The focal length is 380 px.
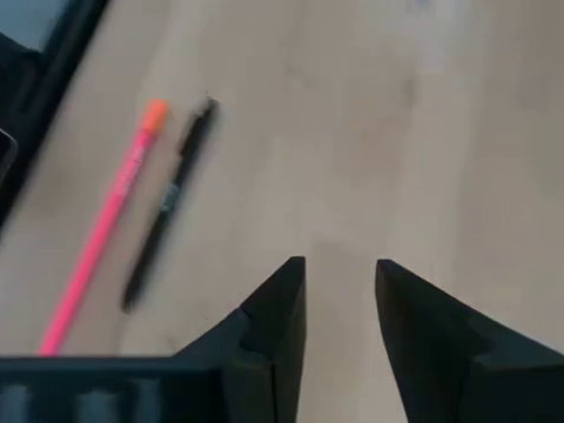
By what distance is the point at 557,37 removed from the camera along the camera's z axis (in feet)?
0.952

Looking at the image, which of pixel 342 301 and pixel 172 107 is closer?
pixel 342 301

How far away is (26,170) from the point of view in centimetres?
25.5

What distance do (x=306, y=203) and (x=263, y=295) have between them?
176mm

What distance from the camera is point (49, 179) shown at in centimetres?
25.4

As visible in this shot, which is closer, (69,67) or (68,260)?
(68,260)

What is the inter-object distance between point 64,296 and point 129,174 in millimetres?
83

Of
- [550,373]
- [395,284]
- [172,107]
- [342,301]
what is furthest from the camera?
[172,107]

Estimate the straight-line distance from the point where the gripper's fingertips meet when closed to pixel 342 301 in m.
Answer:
0.136

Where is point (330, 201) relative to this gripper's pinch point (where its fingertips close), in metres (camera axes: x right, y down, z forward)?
(0.017, -0.025, 0.144)

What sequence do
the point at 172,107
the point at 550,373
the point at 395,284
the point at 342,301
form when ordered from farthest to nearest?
the point at 172,107
the point at 342,301
the point at 395,284
the point at 550,373

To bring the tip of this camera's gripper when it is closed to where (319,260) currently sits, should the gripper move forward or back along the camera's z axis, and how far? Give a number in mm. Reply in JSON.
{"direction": "forward", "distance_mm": 135}

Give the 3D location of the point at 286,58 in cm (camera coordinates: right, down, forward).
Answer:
(0.3, -11.2, 27.9)

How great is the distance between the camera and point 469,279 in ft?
0.795

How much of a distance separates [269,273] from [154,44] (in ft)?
0.608

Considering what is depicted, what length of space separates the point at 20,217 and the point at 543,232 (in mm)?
344

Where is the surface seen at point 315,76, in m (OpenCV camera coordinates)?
(0.025, -0.098, 0.276)

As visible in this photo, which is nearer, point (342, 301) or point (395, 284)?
point (395, 284)

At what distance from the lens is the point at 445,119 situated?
270 millimetres

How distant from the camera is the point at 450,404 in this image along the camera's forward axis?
63 mm

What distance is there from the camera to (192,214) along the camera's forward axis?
0.249 m

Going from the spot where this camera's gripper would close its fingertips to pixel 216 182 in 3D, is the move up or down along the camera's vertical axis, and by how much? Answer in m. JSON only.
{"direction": "up", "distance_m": 0.037}

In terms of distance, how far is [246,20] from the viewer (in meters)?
0.286

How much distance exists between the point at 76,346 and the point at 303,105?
0.210 metres

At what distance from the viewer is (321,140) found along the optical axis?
0.865 feet

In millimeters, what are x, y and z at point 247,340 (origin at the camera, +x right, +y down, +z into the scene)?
(-6, 21, 62)

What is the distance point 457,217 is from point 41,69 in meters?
0.303
